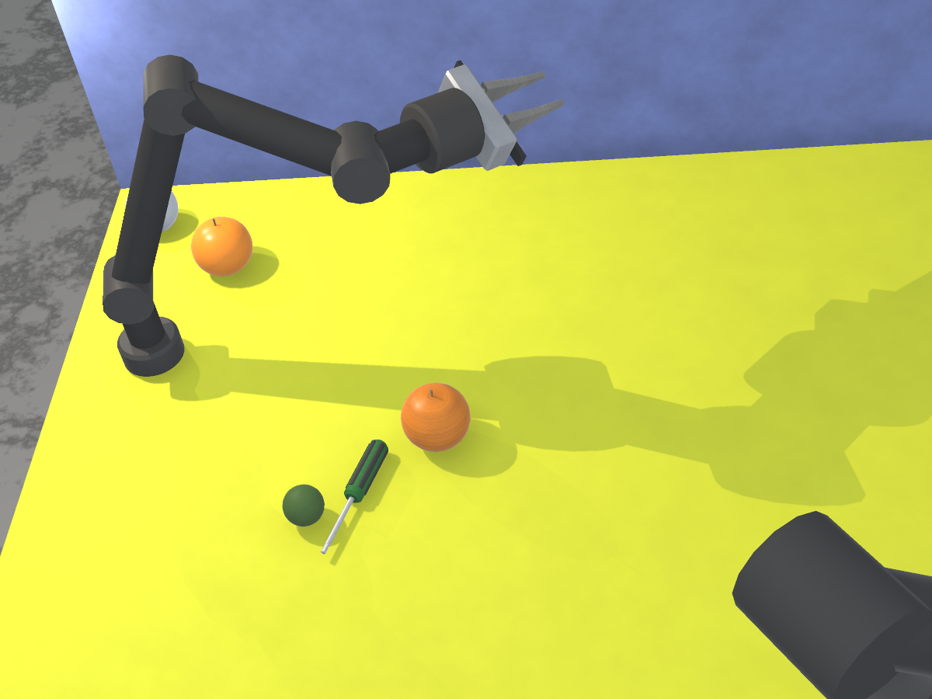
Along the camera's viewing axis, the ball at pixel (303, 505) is 1.29 m out.
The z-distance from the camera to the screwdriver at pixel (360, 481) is 1.32 m.
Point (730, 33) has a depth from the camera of 1.57 m.
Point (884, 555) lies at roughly 1.23 m from the camera.
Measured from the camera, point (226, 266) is 1.56 m away.
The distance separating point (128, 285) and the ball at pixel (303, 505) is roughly 0.32 m.
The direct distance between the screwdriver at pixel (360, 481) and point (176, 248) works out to 0.49 m.
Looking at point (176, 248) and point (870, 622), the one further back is point (176, 248).
